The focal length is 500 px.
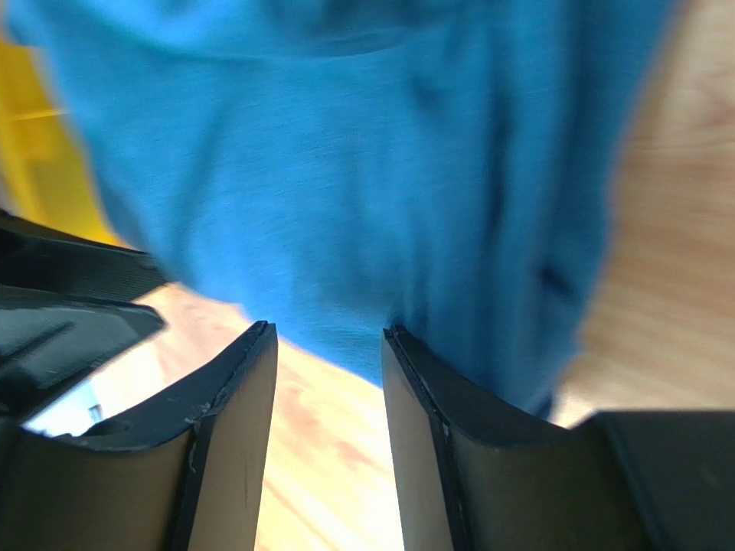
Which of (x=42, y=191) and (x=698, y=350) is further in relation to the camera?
(x=42, y=191)

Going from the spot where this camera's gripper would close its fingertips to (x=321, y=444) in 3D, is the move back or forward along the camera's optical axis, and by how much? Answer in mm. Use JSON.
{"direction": "forward", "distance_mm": 112}

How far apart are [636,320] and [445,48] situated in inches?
3.13

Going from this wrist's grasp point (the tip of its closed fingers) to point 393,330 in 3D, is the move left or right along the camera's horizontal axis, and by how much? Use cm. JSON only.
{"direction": "right", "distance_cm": 2.0}

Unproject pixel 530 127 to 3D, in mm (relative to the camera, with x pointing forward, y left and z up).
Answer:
(112, -36, 33)

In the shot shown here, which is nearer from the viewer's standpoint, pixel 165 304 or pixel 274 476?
pixel 274 476

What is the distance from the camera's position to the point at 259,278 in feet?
0.533

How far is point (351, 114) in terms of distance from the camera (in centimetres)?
13.2

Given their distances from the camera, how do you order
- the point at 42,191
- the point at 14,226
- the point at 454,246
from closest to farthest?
the point at 454,246 → the point at 14,226 → the point at 42,191

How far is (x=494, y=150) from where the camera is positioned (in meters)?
0.117

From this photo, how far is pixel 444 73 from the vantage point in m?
0.118

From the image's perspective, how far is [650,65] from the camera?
0.335 ft

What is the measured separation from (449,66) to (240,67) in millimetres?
63

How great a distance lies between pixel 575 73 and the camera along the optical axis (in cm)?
10.7

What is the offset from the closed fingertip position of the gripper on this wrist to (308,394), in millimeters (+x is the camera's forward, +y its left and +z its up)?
(103, 17, -44)

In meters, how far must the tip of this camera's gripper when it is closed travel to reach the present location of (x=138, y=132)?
0.094

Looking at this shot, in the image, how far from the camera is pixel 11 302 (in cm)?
18.1

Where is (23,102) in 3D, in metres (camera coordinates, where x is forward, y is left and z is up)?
(0.291, 0.216, 0.109)

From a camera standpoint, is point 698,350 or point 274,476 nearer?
point 698,350

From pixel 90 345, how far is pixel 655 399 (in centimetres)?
20.1

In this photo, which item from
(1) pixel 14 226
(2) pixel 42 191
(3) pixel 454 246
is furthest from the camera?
(2) pixel 42 191

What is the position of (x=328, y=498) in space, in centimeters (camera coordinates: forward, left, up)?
(27.8, 2.2, -12.6)

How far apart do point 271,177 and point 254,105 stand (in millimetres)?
21

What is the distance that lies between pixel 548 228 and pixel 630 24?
0.044 metres

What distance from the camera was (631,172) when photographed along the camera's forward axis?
0.372 feet

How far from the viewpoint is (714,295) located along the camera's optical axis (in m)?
0.111

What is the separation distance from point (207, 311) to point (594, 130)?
0.830 ft
